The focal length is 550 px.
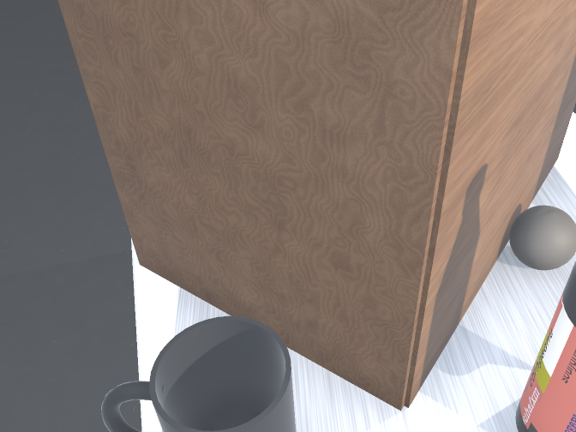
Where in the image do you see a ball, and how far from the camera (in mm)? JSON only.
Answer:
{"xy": [543, 237], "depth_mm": 439}

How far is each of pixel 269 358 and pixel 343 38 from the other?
0.190 metres

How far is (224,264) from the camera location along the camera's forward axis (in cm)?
41.4

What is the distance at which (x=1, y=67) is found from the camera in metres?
2.552

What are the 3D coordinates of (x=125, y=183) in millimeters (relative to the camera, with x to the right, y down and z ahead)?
(-127, -26, 437)

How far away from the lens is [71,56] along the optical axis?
2.623 metres

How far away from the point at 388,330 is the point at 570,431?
0.394ft

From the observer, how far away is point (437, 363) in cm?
40.6

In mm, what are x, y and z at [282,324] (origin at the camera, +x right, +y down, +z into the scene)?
(-4, 81, 411)

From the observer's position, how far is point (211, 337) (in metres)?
0.329

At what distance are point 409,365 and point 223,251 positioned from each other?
0.507 feet

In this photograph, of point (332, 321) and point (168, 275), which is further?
point (168, 275)

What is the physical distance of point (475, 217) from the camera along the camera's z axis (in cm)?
33.9

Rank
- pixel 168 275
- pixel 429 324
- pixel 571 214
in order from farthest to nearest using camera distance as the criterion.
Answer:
pixel 571 214 > pixel 168 275 > pixel 429 324

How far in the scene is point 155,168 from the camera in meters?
0.398

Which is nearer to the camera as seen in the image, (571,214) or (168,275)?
(168,275)

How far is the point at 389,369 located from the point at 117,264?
50.10 inches

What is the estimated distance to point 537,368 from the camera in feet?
1.077
